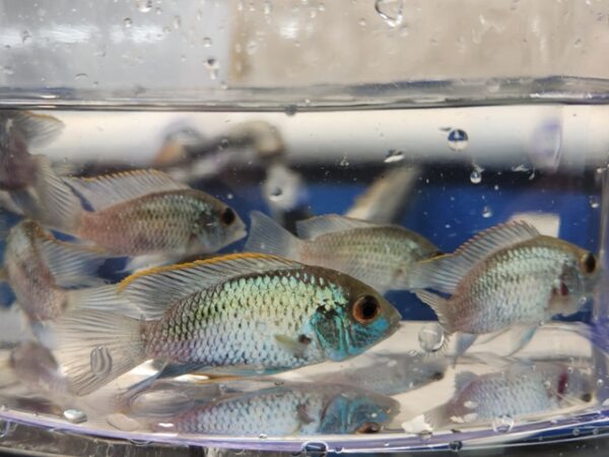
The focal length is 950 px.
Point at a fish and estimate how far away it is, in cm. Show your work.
Pixel: (226, 320)
Opposite edges: (56, 338), (391, 305)
Span in the image = sqrt((391 - 56)**2 + (338 - 305)**2) = 337 px
Physical span ~ 5.4 cm
Depth = focal length * physical span / span in the image = 950 * 5.4 / 337 = 15.2 cm
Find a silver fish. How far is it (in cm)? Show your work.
Pixel: (346, 248)
Opposite edges: (251, 232), (435, 254)
Span in the image = sqrt((435 - 251)**2 + (254 - 232)**2) = 185 px
Physical span ~ 3.6 cm
Depth = focal length * physical span / span in the image = 950 * 3.6 / 185 = 18.5 cm
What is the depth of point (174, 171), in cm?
18.4
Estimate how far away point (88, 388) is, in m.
0.162
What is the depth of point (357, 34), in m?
0.180
